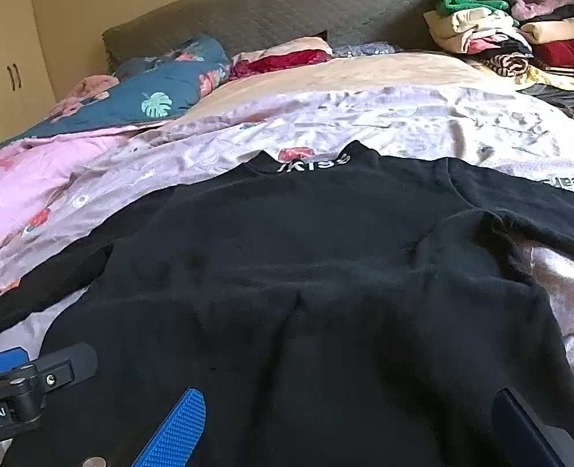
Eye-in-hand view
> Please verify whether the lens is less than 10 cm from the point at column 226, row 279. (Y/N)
N.
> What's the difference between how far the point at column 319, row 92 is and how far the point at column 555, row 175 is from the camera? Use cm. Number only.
41.3
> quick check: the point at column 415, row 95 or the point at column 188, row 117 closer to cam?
point at column 415, row 95
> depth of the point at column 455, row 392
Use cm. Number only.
15.8
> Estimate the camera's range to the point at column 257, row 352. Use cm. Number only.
21.9
